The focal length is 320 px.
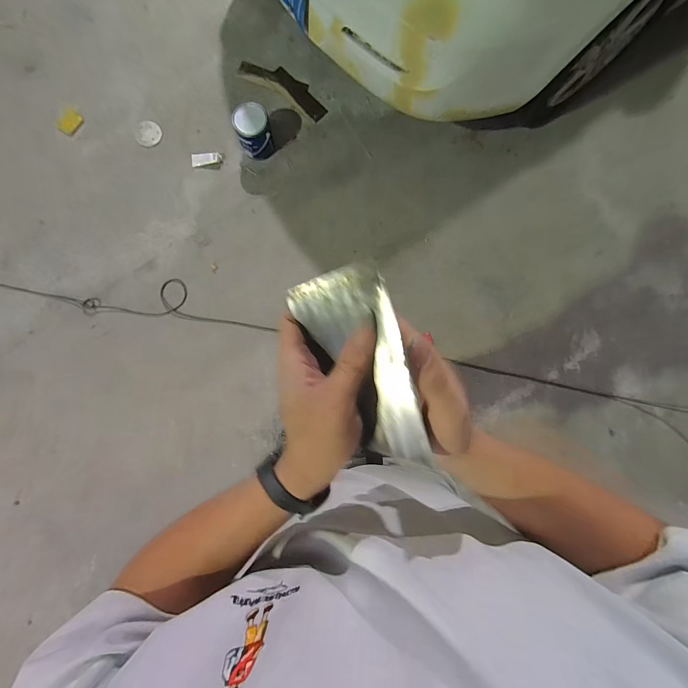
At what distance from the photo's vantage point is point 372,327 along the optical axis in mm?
223

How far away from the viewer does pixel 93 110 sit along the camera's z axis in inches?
57.16

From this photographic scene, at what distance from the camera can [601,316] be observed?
4.738ft

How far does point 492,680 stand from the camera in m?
0.153

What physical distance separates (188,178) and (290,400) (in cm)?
162.2

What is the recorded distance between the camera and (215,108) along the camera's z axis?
148.6 cm

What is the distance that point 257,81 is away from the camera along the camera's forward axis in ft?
4.904

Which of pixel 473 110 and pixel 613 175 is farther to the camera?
pixel 613 175

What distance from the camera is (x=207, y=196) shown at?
1.470 meters

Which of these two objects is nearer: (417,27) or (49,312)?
(417,27)

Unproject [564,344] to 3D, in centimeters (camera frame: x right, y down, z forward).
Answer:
(98.2, 0.1, 142.6)

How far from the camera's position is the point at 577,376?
4.643 ft

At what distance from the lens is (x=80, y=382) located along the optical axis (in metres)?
1.320

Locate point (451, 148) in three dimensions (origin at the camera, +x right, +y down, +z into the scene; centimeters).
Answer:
(48.4, -88.5, 144.9)

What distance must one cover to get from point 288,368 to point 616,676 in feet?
0.778

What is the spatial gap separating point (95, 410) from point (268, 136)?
135.1 centimetres

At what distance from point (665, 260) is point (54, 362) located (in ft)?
8.459

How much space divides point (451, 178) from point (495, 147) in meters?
0.276

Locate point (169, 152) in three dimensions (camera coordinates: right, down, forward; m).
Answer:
(-0.823, -0.901, 1.511)

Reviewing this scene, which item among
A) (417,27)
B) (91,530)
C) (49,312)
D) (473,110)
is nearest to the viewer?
(417,27)

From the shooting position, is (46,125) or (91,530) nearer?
(91,530)

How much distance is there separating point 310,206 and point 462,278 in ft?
2.469

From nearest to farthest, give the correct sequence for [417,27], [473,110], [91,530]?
[417,27] → [473,110] → [91,530]
